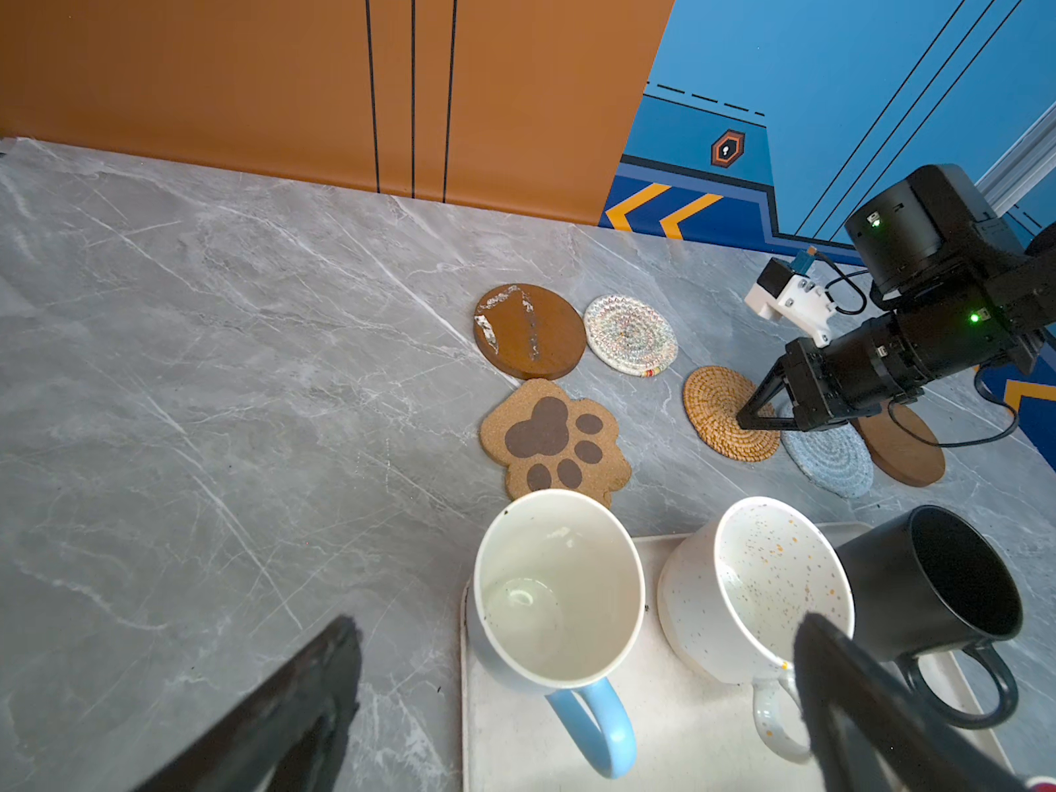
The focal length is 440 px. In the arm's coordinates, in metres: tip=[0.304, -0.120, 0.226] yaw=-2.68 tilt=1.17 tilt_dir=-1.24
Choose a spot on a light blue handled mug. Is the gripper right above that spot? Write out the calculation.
Light blue handled mug: pixel (558, 573)
Spot straight below the gripper: (465, 727)
Offset right in the picture ≈ 0.044 m
Offset up in the picture ≈ 0.075 m
Picture right, in the arm's axes = (cos(yaw), sin(yaw)) = (cos(-2.68), sin(-2.68)) = (-0.895, -0.445)
Picture up, in the arm's axes = (-sin(yaw), cos(yaw)) = (0.445, -0.895)
Move = offset right × picture right + offset up × picture up = 0.044 × (-0.895, -0.445) + 0.075 × (0.445, -0.895) = (-0.006, -0.087) m
Target = tip + move = (0.304, -0.120) + (-0.006, -0.087) = (0.298, -0.207) m
Distance to move = √((-0.006)² + (-0.087)²) = 0.087 m
Lined up (within 0.02 m)? 0.087 ≥ 0.02, so no
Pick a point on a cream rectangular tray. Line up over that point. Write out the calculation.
Cream rectangular tray: pixel (703, 749)
Spot straight below the gripper: (465, 727)
Offset right in the picture ≈ 0.151 m
Offset up in the picture ≈ -0.008 m
Picture right, in the arm's axes = (cos(yaw), sin(yaw)) = (cos(-2.68), sin(-2.68)) = (-0.895, -0.445)
Picture up, in the arm's axes = (-sin(yaw), cos(yaw)) = (0.445, -0.895)
Move = offset right × picture right + offset up × picture up = 0.151 × (-0.895, -0.445) + (-0.008) × (0.445, -0.895) = (-0.139, -0.060) m
Target = tip + move = (0.304, -0.120) + (-0.139, -0.060) = (0.165, -0.180) m
Distance to move = √((-0.139)² + (-0.060)²) = 0.151 m
Lined up before the move (within 0.02 m)? 0.151 ≥ 0.02, so no
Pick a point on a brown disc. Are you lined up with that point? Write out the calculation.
Brown disc: pixel (527, 328)
Spot straight below the gripper: (465, 727)
Offset right in the picture ≈ 0.012 m
Offset up in the picture ≈ 0.291 m
Picture right, in the arm's axes = (cos(yaw), sin(yaw)) = (cos(-2.68), sin(-2.68)) = (-0.895, -0.445)
Picture up, in the arm's axes = (-sin(yaw), cos(yaw)) = (0.445, -0.895)
Move = offset right × picture right + offset up × picture up = 0.012 × (-0.895, -0.445) + 0.291 × (0.445, -0.895) = (0.119, -0.266) m
Target = tip + move = (0.304, -0.120) + (0.119, -0.266) = (0.423, -0.386) m
Distance to move = √(0.119² + (-0.266)²) = 0.291 m
Lined up (within 0.02 m)? 0.291 ≥ 0.02, so no
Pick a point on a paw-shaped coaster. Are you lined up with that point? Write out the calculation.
Paw-shaped coaster: pixel (549, 435)
Spot straight below the gripper: (465, 727)
Offset right in the picture ≈ 0.040 m
Offset up in the picture ≈ 0.186 m
Picture right, in the arm's axes = (cos(yaw), sin(yaw)) = (cos(-2.68), sin(-2.68)) = (-0.895, -0.445)
Picture up, in the arm's axes = (-sin(yaw), cos(yaw)) = (0.445, -0.895)
Move = offset right × picture right + offset up × picture up = 0.040 × (-0.895, -0.445) + 0.186 × (0.445, -0.895) = (0.047, -0.184) m
Target = tip + move = (0.304, -0.120) + (0.047, -0.184) = (0.351, -0.304) m
Distance to move = √(0.047² + (-0.184)²) = 0.190 m
Lined up (within 0.02 m)? 0.190 ≥ 0.02, so no
